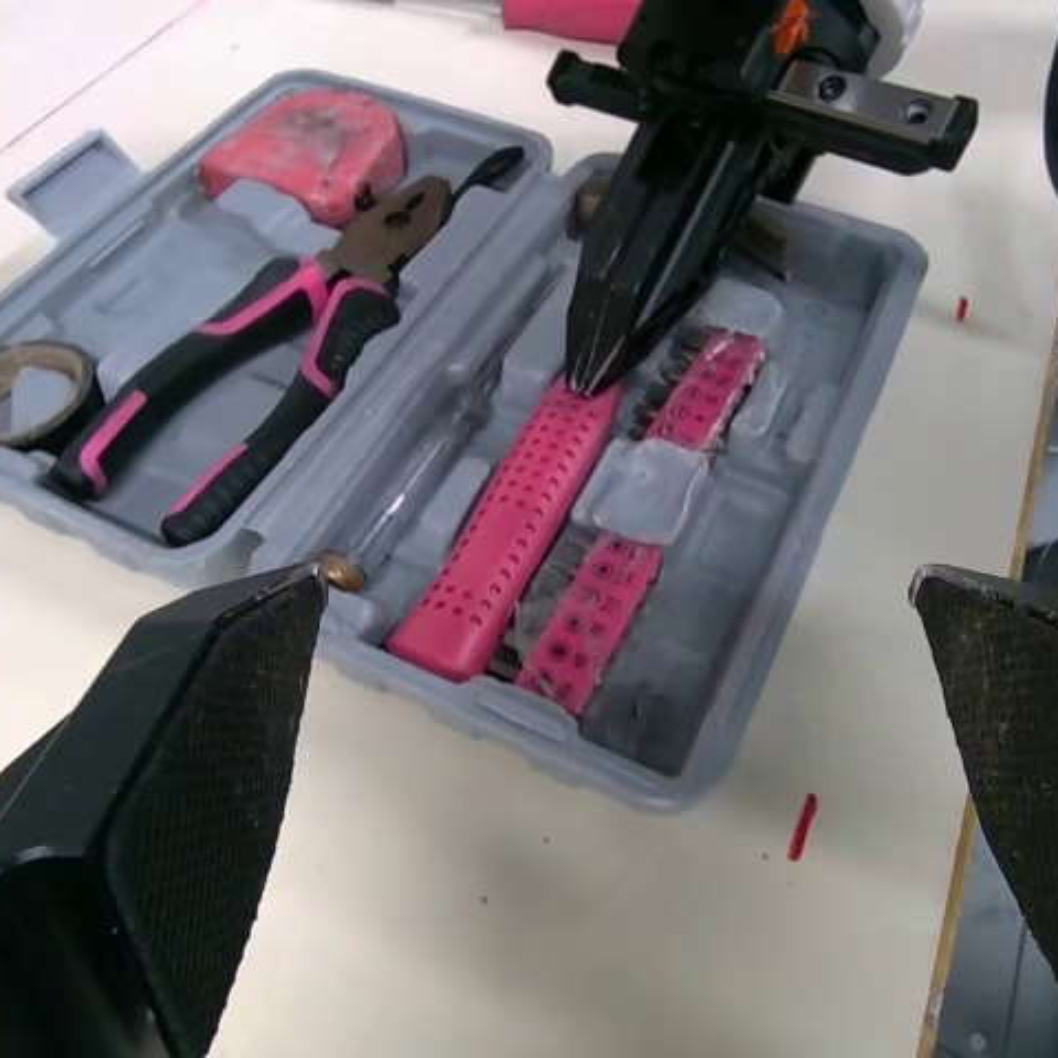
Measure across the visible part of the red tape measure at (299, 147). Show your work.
Physical size ≈ 6.1 cm
Endpoints: (236, 132), (403, 173)
Size in pixels = √((403 − 236)² + (173 − 132)²) = 172 px
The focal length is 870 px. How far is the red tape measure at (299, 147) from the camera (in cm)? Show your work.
Depth = focal length × physical size ÷ size in pixels = 870 × 6.1 ÷ 172 = 30.9 cm
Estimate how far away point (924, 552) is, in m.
0.23
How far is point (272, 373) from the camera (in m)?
0.26
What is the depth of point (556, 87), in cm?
24.3
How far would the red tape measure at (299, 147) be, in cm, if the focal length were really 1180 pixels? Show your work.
Depth = focal length × physical size ÷ size in pixels = 1180 × 6.1 ÷ 172 = 41.8 cm
